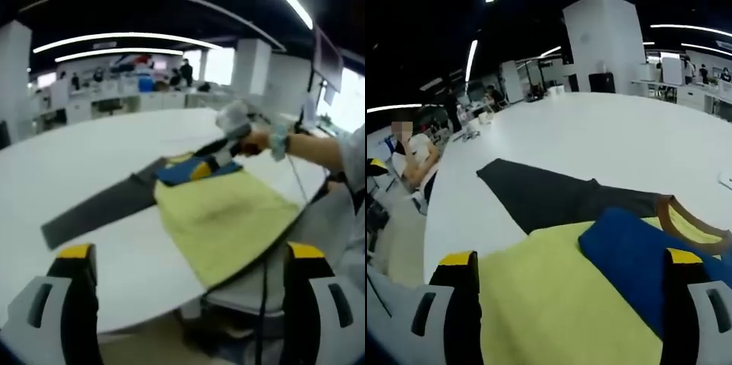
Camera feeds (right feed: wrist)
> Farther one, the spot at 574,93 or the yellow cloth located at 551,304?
The spot at 574,93, I'd say.
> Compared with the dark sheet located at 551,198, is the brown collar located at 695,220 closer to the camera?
Yes
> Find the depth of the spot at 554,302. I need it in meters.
0.143 m from the camera.
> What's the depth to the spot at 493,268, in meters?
Looks like 0.196 m.
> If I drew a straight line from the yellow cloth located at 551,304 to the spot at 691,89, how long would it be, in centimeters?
I get 232.5 cm.
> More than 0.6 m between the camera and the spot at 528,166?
No
